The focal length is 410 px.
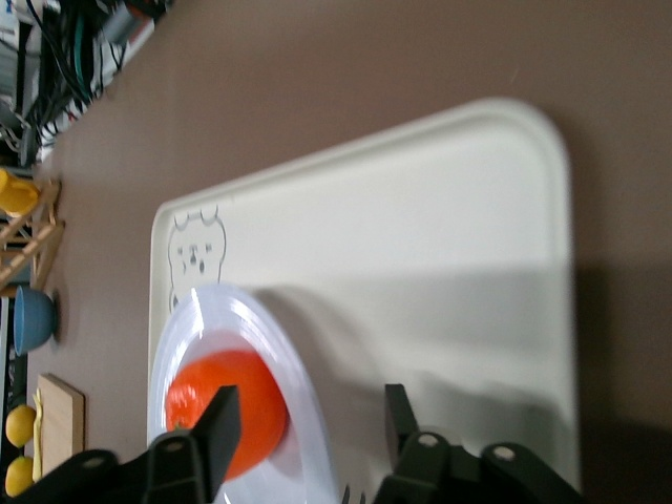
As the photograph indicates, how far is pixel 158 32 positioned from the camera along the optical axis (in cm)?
45.6

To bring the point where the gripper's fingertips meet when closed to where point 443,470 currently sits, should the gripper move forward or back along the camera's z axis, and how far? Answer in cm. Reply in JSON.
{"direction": "back", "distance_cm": 6.3}

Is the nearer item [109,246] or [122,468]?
[122,468]

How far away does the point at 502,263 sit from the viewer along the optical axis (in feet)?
0.530

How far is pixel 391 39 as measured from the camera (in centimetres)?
21.3

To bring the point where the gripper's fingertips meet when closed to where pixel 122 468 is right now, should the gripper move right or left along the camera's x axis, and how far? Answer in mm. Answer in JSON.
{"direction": "left", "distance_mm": 48}

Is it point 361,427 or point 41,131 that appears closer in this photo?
point 361,427

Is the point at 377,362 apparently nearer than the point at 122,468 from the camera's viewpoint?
No

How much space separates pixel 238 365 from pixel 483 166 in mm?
159

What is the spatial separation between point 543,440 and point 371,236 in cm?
11.6

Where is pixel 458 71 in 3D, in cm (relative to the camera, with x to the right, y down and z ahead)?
(5.5, -8.3, 18.4)

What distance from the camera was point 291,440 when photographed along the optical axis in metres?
0.231

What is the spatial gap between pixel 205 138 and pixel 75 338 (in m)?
0.513

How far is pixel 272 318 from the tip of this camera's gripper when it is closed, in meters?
0.066

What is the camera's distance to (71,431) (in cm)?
61.4

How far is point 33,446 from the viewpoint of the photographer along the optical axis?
82.6 centimetres

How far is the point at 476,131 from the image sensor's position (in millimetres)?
172

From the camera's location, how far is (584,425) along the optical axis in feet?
0.468

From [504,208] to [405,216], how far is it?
49mm

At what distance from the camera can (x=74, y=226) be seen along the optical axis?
2.348 ft

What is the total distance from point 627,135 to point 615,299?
2.21 inches

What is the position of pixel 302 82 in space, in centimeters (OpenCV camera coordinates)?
(-2.3, -11.2, 26.4)

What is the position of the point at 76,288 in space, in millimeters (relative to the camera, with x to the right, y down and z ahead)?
(-446, 59, 684)

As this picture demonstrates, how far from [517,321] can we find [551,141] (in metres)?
0.069

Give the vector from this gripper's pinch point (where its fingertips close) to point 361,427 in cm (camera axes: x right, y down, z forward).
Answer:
(2.3, 3.2, 4.8)

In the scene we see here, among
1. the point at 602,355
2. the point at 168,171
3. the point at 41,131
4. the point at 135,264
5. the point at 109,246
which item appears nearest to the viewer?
the point at 602,355

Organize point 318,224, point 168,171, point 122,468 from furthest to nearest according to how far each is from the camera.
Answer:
point 168,171
point 318,224
point 122,468
